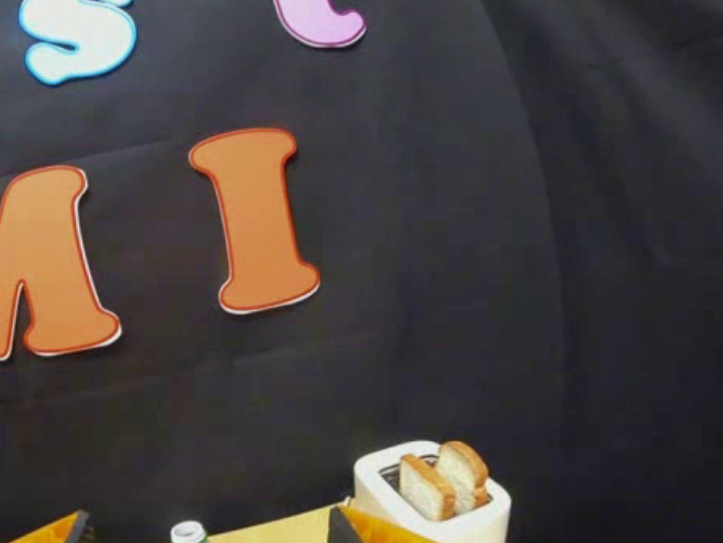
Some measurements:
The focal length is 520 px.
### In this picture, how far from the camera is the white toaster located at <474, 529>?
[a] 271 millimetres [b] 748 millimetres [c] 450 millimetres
[c]

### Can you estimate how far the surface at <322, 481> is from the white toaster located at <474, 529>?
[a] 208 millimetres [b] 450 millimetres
[b]

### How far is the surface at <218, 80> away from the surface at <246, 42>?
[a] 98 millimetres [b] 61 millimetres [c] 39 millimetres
[a]

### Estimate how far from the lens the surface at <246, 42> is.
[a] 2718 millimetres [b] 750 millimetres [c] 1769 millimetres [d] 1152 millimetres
[b]

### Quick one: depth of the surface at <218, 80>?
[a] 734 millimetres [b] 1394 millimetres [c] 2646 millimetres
[a]

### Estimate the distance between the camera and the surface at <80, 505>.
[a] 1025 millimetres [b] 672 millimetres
[b]

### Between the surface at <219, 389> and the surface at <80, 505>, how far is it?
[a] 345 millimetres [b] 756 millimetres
[a]

